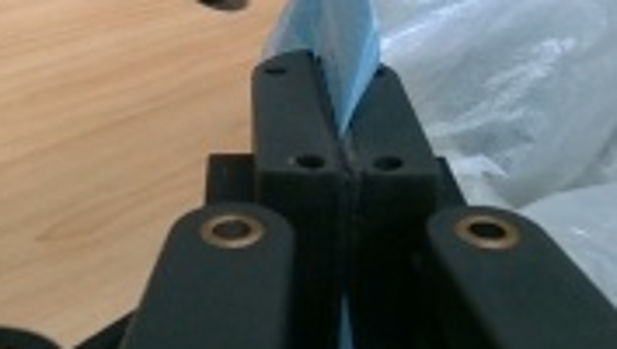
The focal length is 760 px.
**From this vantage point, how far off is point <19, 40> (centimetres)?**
Roughly 41.1 cm.

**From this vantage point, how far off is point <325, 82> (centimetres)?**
Roughly 11.4 cm.

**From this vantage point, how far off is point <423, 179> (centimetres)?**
Roughly 8.7 cm.

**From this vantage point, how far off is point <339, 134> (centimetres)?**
Roughly 9.8 cm.

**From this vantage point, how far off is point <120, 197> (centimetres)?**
Roughly 35.8 cm.

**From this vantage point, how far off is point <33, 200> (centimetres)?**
Roughly 33.6 cm.

